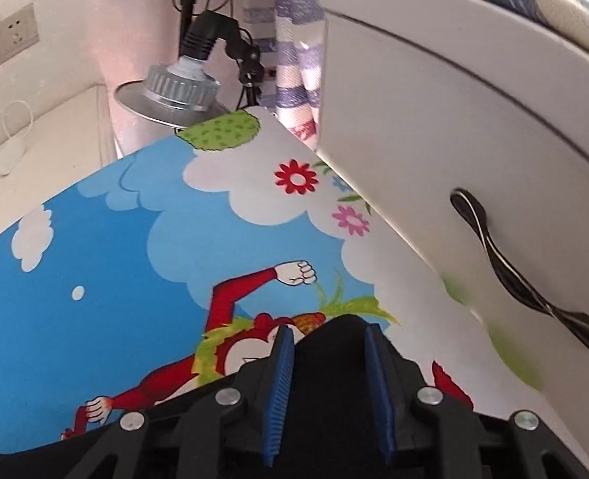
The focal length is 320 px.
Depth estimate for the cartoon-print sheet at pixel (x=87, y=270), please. About 218 millimeters.
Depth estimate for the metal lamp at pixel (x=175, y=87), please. About 369 millimeters.
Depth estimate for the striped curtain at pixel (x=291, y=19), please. About 263 millimeters.
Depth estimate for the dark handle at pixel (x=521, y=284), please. About 131 millimeters.
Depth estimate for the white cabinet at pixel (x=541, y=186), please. About 120 millimeters.
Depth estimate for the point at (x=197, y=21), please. About 342 millimeters.
